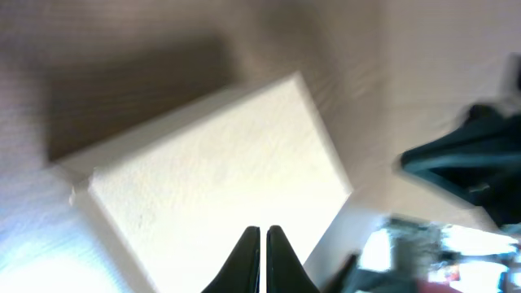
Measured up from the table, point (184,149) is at 10cm.
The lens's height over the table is 24cm.
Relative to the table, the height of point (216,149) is 10cm.
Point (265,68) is 0cm above the table.
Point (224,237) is 11cm above the table.
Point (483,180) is 24cm above the table.
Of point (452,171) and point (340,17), point (340,17) is lower.
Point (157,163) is 10cm above the table.
